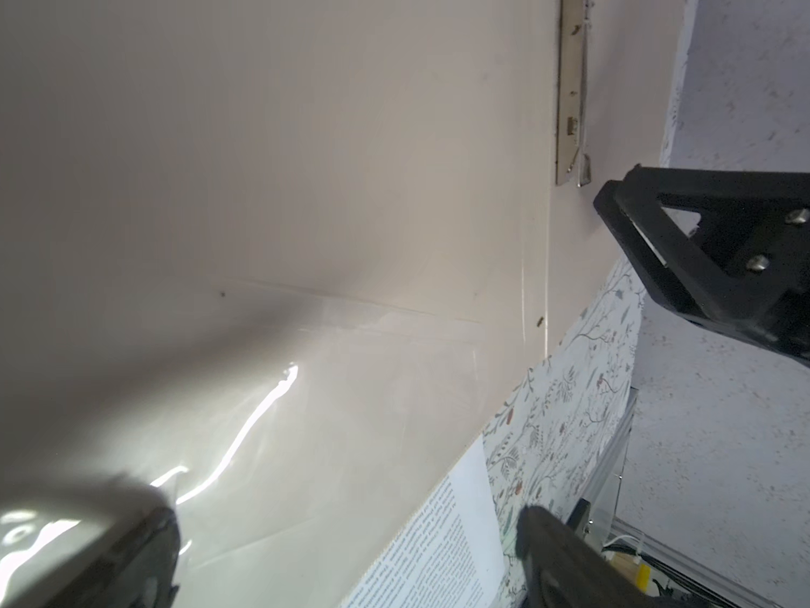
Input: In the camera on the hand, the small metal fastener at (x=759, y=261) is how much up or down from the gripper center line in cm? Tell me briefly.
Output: 3.8 cm up.
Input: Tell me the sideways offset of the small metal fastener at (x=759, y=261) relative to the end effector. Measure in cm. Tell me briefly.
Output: About 18.0 cm to the right, I think.
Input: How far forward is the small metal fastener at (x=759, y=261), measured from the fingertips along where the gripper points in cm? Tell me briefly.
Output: 8.9 cm more.
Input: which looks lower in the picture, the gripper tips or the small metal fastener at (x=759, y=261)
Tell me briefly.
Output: The gripper tips are lower in the picture.
